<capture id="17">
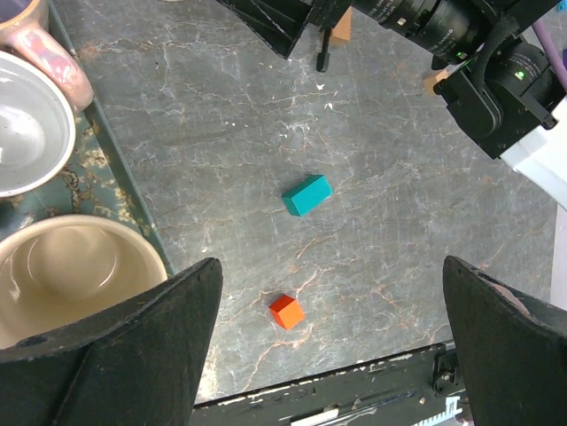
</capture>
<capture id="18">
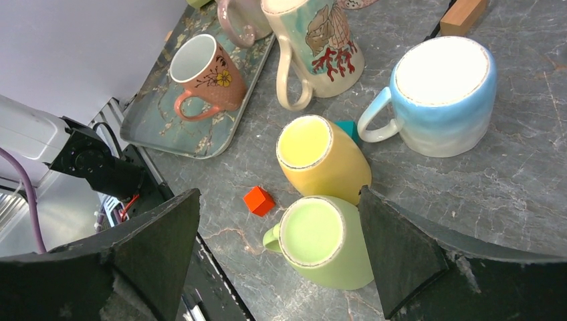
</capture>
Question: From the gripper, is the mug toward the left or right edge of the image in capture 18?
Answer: right

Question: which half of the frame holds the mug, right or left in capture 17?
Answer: left

